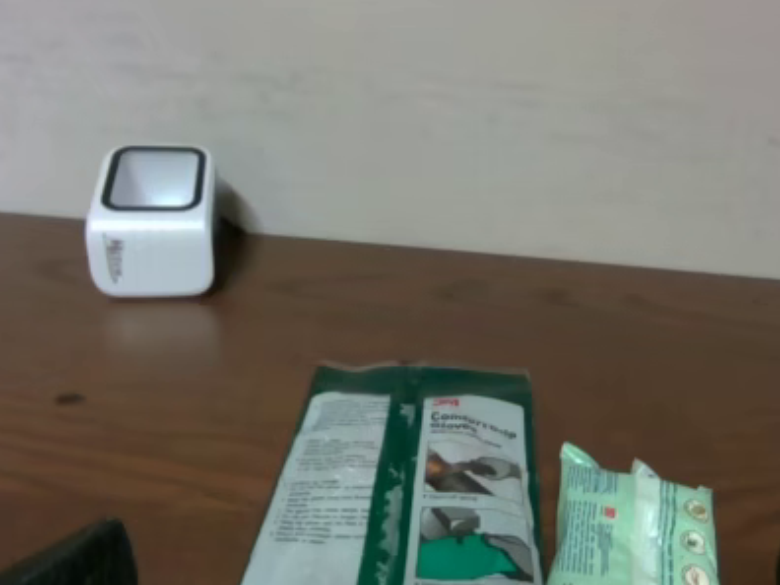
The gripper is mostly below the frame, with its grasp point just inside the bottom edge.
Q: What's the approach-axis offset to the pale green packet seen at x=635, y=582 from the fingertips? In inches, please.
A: 5.4 inches.
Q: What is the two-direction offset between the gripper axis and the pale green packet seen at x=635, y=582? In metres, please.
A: Right 0.081 metres / down 0.141 metres.
